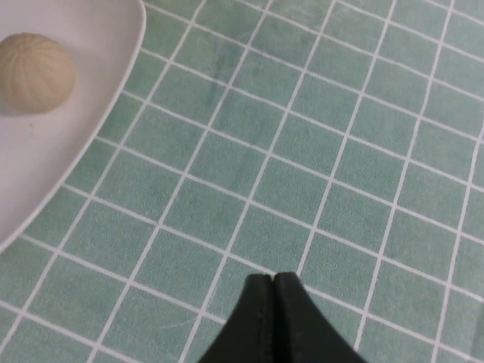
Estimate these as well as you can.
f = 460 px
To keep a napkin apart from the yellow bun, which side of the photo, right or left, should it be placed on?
Right
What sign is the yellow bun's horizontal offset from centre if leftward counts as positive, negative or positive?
Positive
